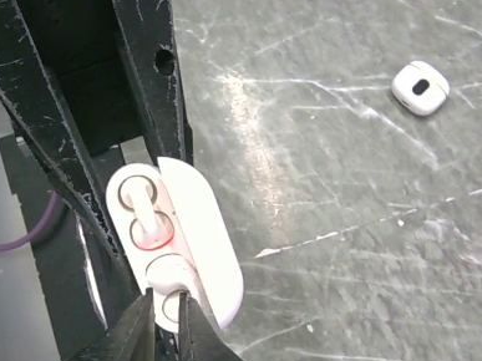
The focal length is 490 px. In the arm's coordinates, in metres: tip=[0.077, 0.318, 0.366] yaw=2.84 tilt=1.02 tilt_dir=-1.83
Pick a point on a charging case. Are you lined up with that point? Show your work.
Charging case: at (192, 237)
Where the gripper would land if it went straight down: (176, 308)
Error right in the picture ≈ 0.007 m
Error up in the picture ≈ 0.024 m
Picture right, in the arm's axes = (cos(yaw), sin(yaw)) = (cos(2.84), sin(2.84)) = (-0.955, 0.297)
Picture up, in the arm's axes = (-sin(yaw), cos(yaw)) = (-0.297, -0.955)
Move = error right * picture right + error up * picture up = 0.007 * (-0.955, 0.297) + 0.024 * (-0.297, -0.955) = (-0.014, -0.021) m
Target = tip + move = (0.077, 0.318) + (-0.014, -0.021) = (0.063, 0.297) m
Distance to move = sqrt((-0.014)^2 + (-0.021)^2) = 0.025 m
Lined up (within 0.02 m)? 0.025 >= 0.02, so no
